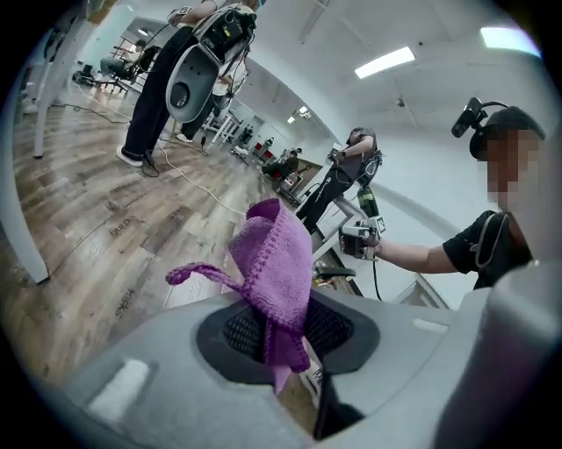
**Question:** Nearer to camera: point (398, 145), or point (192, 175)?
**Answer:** point (192, 175)

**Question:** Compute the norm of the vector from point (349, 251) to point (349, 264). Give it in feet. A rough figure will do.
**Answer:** 6ft

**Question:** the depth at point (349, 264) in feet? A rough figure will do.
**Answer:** 6ft

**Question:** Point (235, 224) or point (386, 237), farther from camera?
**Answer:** point (386, 237)

